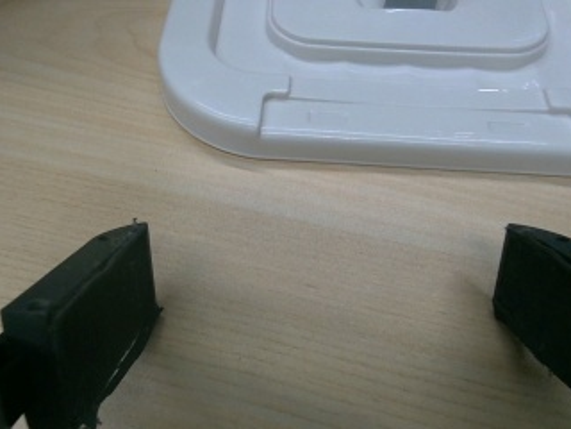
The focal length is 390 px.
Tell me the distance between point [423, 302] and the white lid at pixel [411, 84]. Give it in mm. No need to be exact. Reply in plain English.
About 71 mm, straight-line.
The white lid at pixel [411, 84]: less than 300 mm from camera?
yes
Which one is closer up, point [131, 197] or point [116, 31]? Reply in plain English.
Point [131, 197] is in front.
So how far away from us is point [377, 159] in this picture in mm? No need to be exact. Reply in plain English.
Maybe 116 mm.
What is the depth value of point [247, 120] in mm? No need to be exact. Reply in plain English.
Point [247, 120] sits about 112 mm away.
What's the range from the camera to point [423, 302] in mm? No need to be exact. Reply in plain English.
99 mm.
